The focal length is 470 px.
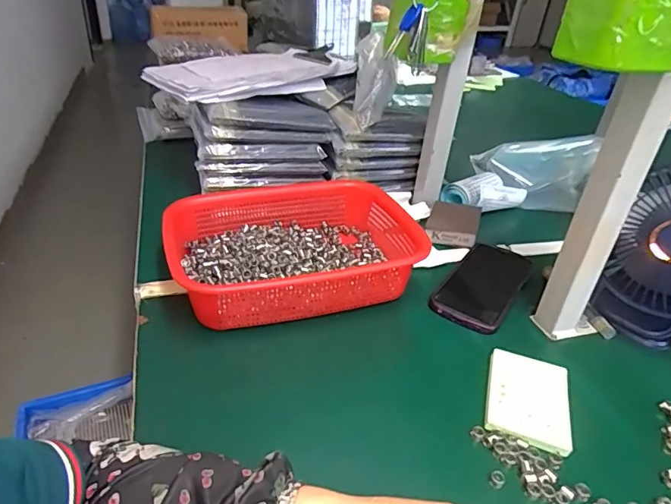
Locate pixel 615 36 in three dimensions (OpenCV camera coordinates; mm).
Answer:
(194, -150, 349)

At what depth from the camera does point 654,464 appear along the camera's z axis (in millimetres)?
414

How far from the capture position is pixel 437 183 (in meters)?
0.77

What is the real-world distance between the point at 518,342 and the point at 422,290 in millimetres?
125

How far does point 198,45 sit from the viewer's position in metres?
1.25

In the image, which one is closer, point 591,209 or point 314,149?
point 591,209

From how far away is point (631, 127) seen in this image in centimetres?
42.0

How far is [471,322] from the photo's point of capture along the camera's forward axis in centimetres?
53.9

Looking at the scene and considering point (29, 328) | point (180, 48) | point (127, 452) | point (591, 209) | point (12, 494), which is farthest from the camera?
point (29, 328)

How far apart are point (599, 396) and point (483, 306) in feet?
0.45

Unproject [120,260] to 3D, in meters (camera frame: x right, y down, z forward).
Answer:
(-0.847, 0.034, 1.788)

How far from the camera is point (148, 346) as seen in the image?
1.549 feet

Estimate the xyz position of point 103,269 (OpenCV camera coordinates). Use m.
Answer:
(-0.911, 0.067, 1.779)

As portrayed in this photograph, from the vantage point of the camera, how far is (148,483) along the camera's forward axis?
0.933 ft

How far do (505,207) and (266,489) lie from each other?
2.132 ft

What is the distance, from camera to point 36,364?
1638 mm

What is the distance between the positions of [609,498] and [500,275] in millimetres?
261

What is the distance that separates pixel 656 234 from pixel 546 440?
0.23 metres

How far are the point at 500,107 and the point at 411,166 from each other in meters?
1.17

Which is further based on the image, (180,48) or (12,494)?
(180,48)

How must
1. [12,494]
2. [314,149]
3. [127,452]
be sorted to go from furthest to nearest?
[314,149] > [127,452] > [12,494]

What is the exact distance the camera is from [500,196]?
776 millimetres

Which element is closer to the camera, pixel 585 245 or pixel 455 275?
pixel 585 245
